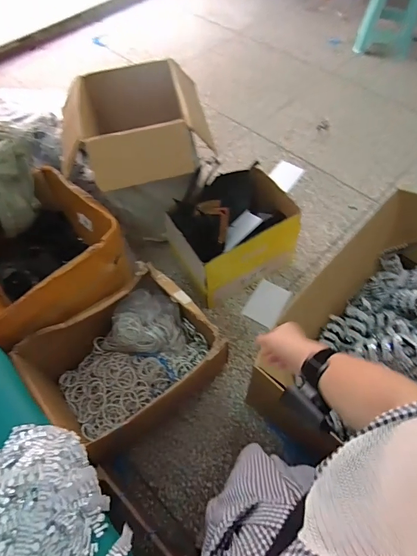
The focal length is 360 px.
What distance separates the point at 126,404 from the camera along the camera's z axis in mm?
1185

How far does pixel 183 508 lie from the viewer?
1141 mm

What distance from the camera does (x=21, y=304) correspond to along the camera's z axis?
3.277 feet

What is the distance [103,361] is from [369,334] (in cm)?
90.2

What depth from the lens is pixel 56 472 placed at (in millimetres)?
511

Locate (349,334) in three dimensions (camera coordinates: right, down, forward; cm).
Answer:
(45.7, 18.4, 117.7)

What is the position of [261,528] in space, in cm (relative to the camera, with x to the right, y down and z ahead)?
(5.5, 26.1, 37.8)

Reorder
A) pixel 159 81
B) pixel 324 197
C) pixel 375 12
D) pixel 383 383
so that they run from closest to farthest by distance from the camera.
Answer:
pixel 383 383
pixel 324 197
pixel 159 81
pixel 375 12

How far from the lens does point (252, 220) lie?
4.684 ft

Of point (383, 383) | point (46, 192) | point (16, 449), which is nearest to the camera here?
point (383, 383)

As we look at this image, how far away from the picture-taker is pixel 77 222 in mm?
1391

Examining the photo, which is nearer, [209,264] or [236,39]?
[209,264]

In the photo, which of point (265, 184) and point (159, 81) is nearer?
point (265, 184)

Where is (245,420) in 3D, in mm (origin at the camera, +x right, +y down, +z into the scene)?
(127, 493, 1259)

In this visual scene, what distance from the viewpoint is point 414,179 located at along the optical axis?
5.739 ft

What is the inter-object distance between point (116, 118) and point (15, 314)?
1.514m

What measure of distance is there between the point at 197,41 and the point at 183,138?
1.663 m

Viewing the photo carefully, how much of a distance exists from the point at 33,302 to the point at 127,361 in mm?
391

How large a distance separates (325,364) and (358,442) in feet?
0.576

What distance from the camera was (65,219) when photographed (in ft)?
4.677

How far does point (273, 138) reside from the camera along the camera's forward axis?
6.960 feet

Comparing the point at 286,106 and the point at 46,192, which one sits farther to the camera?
the point at 286,106

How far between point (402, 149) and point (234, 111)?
0.933 metres
